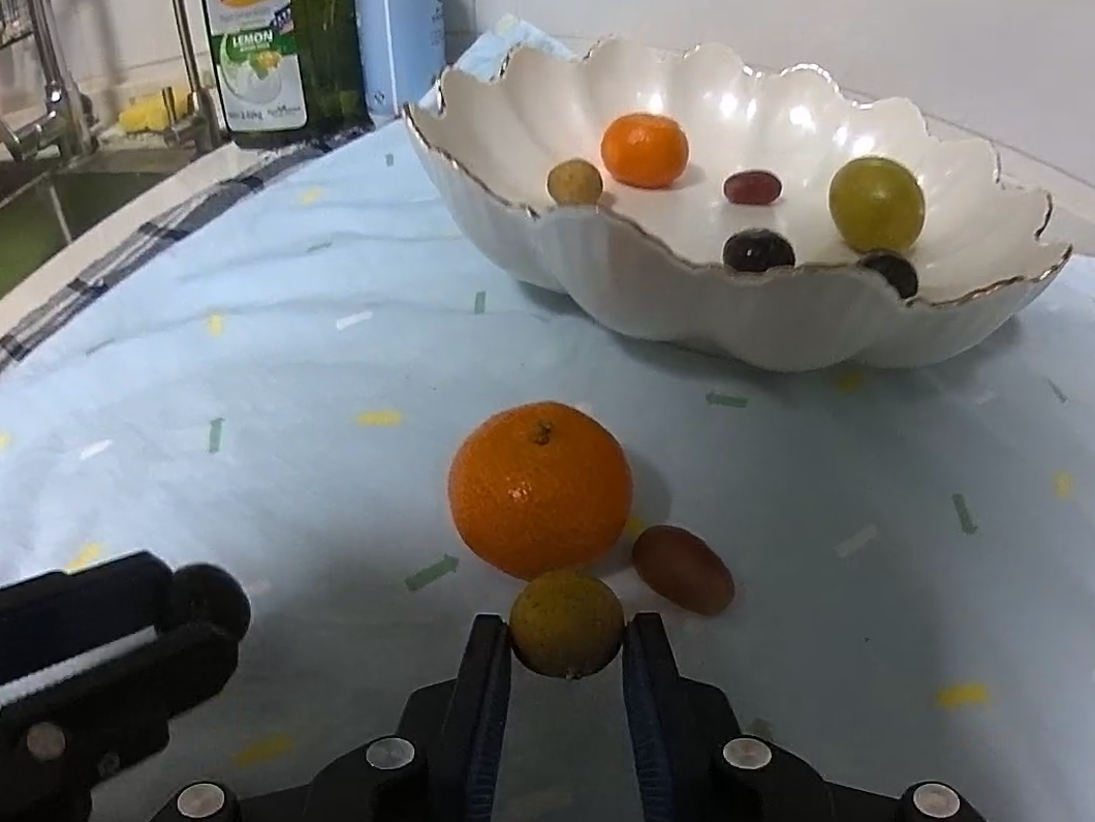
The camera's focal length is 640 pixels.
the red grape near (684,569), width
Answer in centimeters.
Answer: 1.7 cm.
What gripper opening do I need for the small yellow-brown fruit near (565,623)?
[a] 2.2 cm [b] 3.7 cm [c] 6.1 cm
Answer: a
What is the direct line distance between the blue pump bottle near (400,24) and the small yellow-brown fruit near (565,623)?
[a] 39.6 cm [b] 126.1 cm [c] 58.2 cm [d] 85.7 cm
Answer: a
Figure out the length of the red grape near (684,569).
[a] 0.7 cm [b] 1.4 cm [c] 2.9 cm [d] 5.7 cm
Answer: c
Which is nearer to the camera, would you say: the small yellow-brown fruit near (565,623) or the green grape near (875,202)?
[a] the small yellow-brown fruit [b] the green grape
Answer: a
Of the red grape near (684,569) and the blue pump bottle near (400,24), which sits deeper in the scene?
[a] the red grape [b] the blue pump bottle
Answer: b
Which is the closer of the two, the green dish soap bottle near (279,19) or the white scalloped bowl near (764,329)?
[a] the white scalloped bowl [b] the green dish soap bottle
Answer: a
